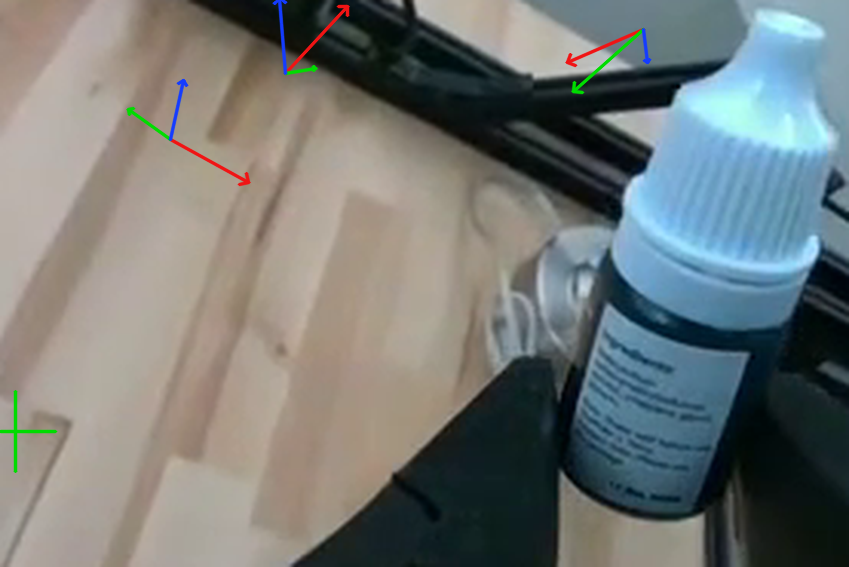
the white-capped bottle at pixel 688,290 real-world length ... 4.7 centimetres
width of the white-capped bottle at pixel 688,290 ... 1.7 centimetres
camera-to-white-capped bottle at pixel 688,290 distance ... 8.3 centimetres
